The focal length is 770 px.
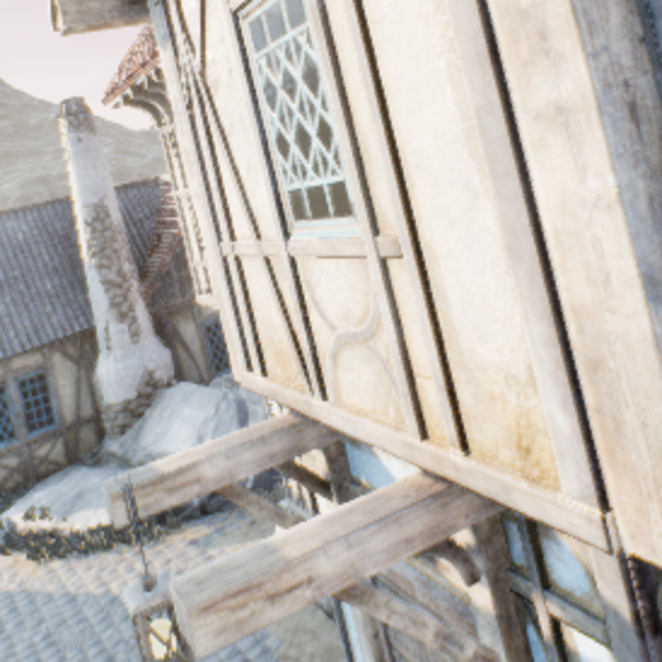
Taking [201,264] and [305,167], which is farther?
[201,264]

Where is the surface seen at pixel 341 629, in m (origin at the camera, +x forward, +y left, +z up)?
(6.06, -0.04, -1.99)

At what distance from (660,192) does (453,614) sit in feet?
8.88

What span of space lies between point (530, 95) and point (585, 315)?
73 cm

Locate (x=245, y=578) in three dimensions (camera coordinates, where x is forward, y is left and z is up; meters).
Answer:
(3.25, 0.35, -0.91)

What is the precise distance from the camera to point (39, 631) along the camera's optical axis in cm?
1170

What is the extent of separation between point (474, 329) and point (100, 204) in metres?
14.6

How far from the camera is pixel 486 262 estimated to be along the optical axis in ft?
9.70

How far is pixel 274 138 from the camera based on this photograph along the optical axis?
423 centimetres

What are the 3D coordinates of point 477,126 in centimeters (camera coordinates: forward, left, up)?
(268, -51, 73)

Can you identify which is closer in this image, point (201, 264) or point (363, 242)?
point (363, 242)

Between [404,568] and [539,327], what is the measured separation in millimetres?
2449

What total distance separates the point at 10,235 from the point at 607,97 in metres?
18.0

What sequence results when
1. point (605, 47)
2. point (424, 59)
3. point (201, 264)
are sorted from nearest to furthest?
point (605, 47)
point (424, 59)
point (201, 264)

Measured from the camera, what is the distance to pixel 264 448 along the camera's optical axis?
4.83m

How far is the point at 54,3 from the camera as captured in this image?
215 inches

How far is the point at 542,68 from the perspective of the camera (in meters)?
2.38

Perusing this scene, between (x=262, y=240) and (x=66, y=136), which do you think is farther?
(x=66, y=136)

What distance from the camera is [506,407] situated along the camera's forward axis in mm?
3162

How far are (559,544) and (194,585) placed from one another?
1.48m

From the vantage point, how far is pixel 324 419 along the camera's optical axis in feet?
15.2

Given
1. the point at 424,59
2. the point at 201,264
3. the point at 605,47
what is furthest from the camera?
the point at 201,264

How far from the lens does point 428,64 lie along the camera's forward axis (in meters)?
2.84
